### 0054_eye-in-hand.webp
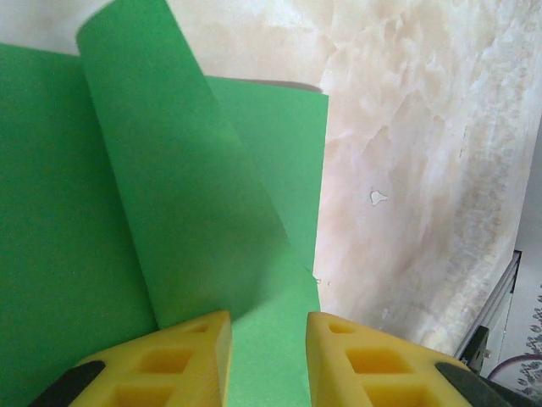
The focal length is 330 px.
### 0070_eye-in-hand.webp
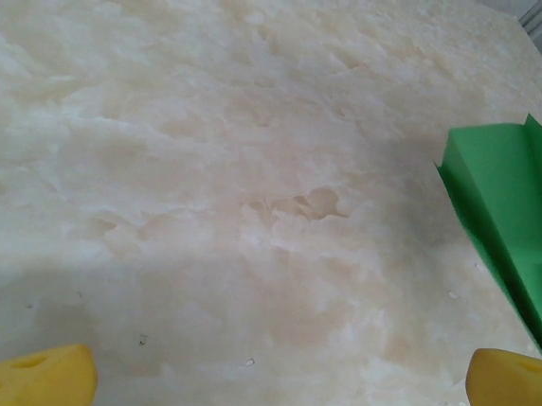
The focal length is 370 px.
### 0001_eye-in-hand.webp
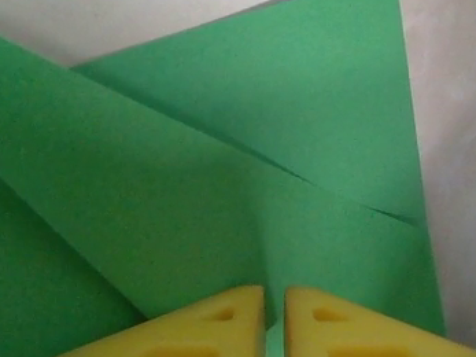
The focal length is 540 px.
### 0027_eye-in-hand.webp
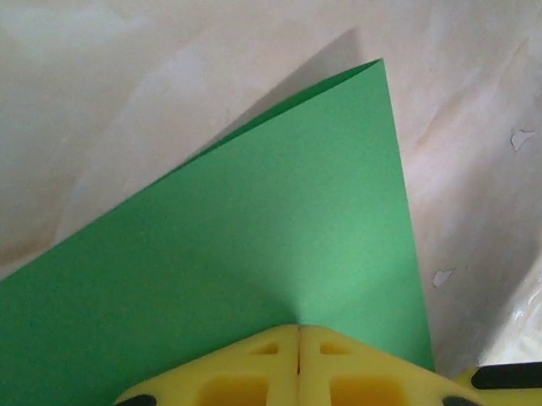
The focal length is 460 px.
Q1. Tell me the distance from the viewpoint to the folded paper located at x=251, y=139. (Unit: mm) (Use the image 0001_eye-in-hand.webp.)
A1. 90 millimeters.

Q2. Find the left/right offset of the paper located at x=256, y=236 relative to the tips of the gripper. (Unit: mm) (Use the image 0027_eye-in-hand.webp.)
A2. Left 8 millimeters.

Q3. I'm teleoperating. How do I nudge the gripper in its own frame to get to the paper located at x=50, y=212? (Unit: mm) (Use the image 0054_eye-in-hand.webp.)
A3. Left 39 millimeters / up 45 millimeters / back 17 millimeters.

